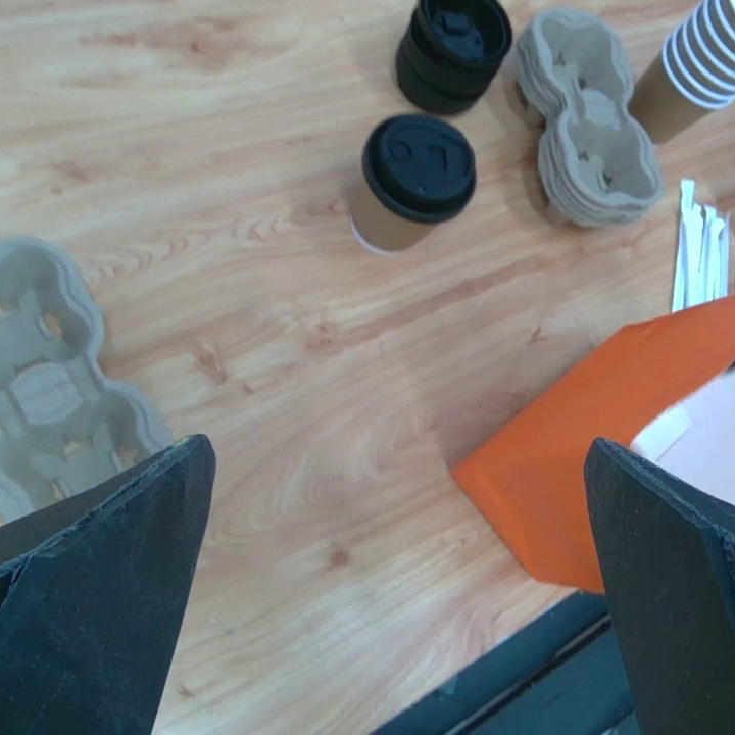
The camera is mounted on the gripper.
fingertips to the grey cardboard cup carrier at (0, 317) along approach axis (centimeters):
23
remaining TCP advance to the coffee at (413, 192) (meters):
0.32
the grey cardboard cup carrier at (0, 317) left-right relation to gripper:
left
